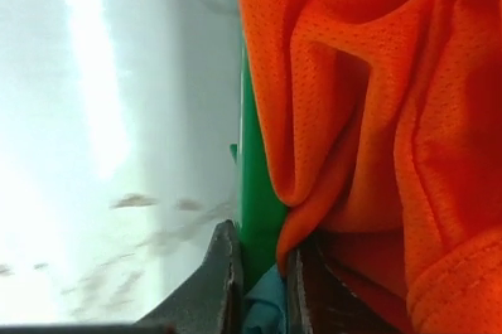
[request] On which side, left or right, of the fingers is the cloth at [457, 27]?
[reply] Right, no doubt.
